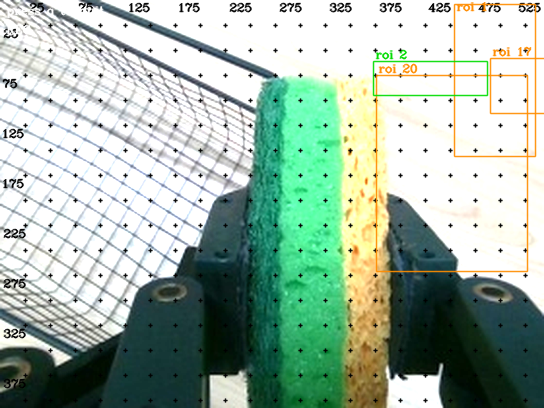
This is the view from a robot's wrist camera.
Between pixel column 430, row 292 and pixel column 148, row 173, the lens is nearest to pixel column 430, row 292.
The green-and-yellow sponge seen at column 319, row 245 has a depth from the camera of 76 mm.
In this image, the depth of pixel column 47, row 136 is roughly 286 mm.
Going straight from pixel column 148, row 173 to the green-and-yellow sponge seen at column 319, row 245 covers 228 mm.
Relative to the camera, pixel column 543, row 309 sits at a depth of 275 mm.
